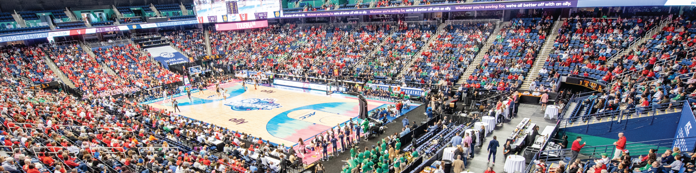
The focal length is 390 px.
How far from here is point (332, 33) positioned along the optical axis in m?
39.0

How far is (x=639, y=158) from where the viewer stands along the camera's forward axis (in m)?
11.0

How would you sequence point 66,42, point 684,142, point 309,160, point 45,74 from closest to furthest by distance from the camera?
point 684,142
point 309,160
point 45,74
point 66,42

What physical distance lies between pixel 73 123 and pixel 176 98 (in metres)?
13.4

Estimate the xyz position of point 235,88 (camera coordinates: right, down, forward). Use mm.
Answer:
(-9477, 199, 32503)

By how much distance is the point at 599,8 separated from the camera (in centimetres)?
2553

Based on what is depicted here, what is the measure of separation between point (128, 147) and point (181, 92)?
18906mm

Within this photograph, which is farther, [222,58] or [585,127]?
[222,58]

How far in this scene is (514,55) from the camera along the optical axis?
1000 inches

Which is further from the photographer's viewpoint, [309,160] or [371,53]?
[371,53]

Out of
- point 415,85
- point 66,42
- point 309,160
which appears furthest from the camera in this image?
point 66,42

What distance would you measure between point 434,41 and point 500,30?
477cm

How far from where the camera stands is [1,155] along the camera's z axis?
10408mm

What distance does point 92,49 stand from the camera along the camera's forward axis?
122 ft

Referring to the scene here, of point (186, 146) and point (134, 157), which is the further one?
point (186, 146)

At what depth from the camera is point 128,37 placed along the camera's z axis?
41276 mm

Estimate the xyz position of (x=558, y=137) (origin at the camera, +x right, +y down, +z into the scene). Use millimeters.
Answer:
(8233, 2000, 15511)

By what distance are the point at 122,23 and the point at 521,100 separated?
38.7 m

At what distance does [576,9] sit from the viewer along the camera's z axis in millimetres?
27078

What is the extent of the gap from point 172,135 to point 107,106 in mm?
8324

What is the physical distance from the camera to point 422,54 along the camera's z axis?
2959 cm

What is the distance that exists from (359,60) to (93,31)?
85.1 feet

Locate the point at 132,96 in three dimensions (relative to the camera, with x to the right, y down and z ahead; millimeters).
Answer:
(-16787, 803, 29883)
